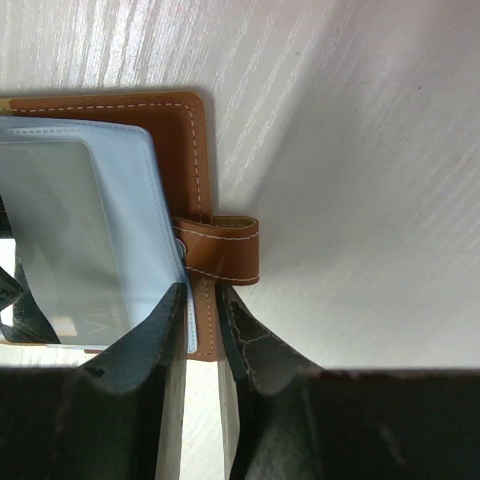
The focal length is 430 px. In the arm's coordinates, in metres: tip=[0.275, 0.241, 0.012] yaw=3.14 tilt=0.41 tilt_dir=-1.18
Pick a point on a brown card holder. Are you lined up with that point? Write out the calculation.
Brown card holder: at (220, 239)
Spot straight below the gripper: (200, 289)
Offset right in the picture ≈ 0.007 m
Offset up in the picture ≈ 0.022 m
Picture right, in the arm's axes = (cos(yaw), sin(yaw)) = (cos(3.14), sin(3.14)) = (-1.000, 0.002)
Picture up, in the arm's axes = (-sin(yaw), cos(yaw)) = (-0.002, -1.000)
Move = offset right · picture right + offset up · picture up = 0.007 · (-1.000, 0.002) + 0.022 · (-0.002, -1.000) = (-0.007, -0.022) m
Goal = tip + move = (0.275, 0.241) + (-0.007, -0.022) = (0.268, 0.219) m
Distance to move = √((-0.007)² + (-0.022)²) = 0.023 m
Lined up (within 0.02 m)? 0.023 ≥ 0.02, so no
